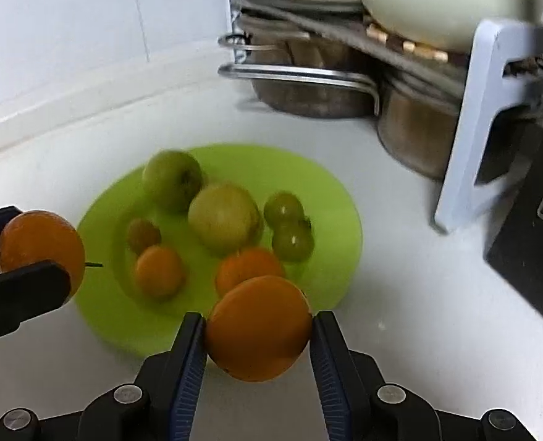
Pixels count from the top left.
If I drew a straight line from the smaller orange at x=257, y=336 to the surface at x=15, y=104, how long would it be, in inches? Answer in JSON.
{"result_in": 20.0}
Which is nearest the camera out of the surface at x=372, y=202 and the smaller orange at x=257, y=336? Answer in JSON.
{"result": "smaller orange at x=257, y=336"}
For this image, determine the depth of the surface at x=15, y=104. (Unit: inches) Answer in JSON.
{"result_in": 16.6}
